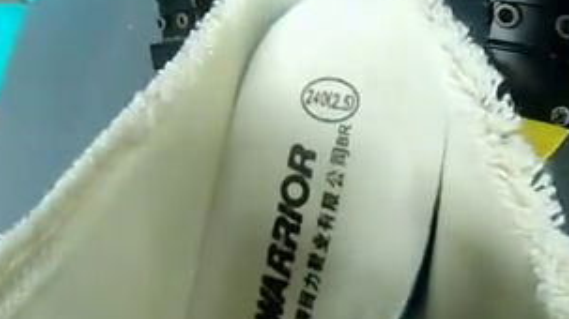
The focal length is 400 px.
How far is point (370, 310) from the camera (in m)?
0.091
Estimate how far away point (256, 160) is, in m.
0.095
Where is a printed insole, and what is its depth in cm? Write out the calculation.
Position in the image: (331, 164)
Edge pixels: (203, 247), (408, 297)
Size in pixels = √((408 − 203)² + (297 − 247)²) = 211 px
Actual size ≈ 5.1 cm
Depth = focal length × actual size ÷ size in pixels = 400 × 5.1 ÷ 211 = 9.7 cm
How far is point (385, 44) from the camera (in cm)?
8.9
